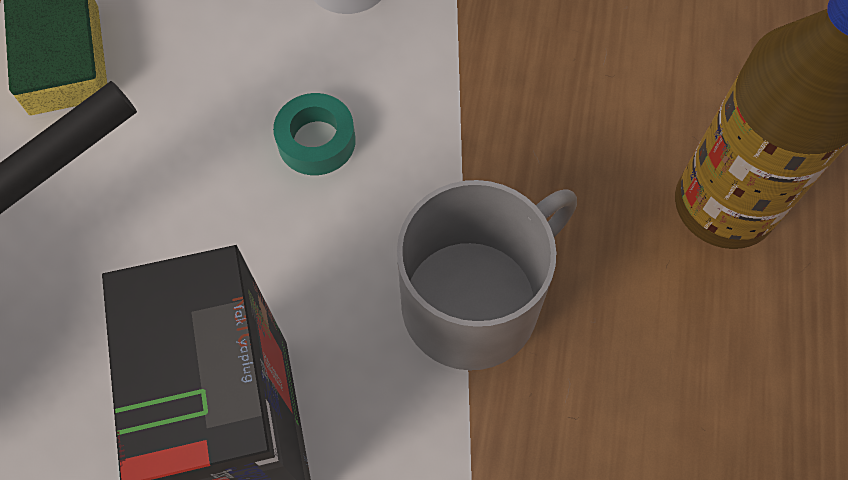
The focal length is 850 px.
> Find the distance between the mug @ 477,270 and the camera. No need to be exact.
55 cm
> I want the one farther from the camera, point 119,429 or point 33,46.
point 33,46
> Estimate the camera's range to point 25,105. No need to be exact.
59 cm
> Camera distance of point 559,283? No need to be exact.
55 cm
> How far is point 778,211 from where the picture was taken? No need to be exact.
51 cm
